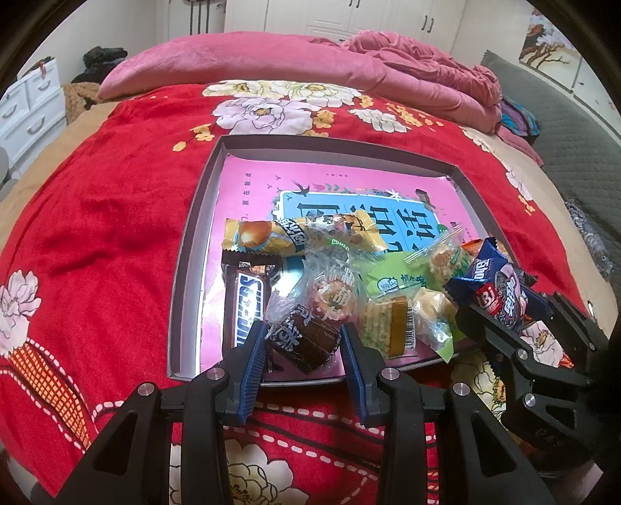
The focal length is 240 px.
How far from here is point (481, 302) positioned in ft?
0.36

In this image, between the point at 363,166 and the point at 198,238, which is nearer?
the point at 198,238

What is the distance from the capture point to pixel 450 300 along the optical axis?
0.452ft

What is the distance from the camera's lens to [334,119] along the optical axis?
294 mm

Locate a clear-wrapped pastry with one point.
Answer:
(334, 297)

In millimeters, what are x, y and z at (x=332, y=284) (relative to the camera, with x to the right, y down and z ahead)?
(15, 10, 134)

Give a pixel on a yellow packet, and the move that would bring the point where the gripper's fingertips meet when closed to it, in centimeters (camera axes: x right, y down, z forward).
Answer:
(268,243), offset (-2.4, -5.0, 2.3)

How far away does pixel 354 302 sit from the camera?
0.13 metres

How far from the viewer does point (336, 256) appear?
146 mm

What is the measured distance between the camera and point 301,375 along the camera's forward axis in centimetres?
12.0

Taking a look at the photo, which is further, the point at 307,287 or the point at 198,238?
the point at 198,238

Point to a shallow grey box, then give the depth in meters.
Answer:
(194, 249), 0.154 meters

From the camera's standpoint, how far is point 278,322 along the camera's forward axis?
0.11m

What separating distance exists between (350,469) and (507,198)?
1.433 feet

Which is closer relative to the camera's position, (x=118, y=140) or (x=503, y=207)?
(x=118, y=140)

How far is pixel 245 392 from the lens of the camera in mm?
72

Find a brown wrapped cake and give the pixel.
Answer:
[305,338]

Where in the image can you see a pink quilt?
(272, 58)

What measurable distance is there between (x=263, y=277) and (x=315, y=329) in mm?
54

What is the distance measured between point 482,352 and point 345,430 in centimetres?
13.6

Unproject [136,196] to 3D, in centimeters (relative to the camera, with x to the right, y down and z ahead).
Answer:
(-16.0, -6.6, 17.8)

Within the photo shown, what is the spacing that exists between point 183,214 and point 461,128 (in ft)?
2.05
